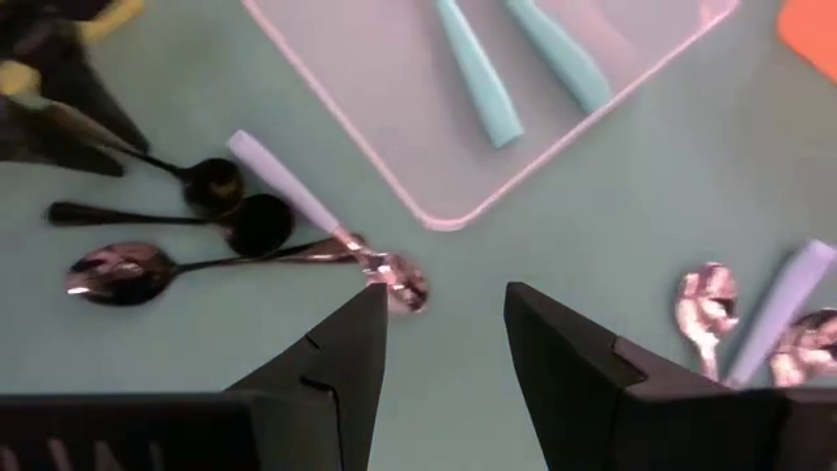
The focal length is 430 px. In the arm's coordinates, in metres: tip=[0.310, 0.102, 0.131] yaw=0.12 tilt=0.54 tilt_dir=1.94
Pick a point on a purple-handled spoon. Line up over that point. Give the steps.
Purple-handled spoon: at (327, 224)
Spot straight below the gripper: (472, 307)
Gap right in the picture ≈ -0.084 m
Gap up in the picture ≈ 0.048 m
Picture right, in the arm's axes = (cos(yaw), sin(yaw)) = (cos(0.12), sin(0.12)) = (0.993, 0.120)
Picture up, in the arm's axes = (-sin(yaw), cos(yaw)) = (-0.120, 0.993)
Move = gap right · picture right + gap up · picture up = -0.084 · (0.993, 0.120) + 0.048 · (-0.120, 0.993) = (-0.089, 0.038) m
New position = tip + move = (0.310, 0.102) + (-0.089, 0.038) = (0.221, 0.140) m
Distance to move = √((-0.089)² + 0.038²) = 0.097 m
Lined up to begin with (within 0.02 m)? 0.097 ≥ 0.02, so no
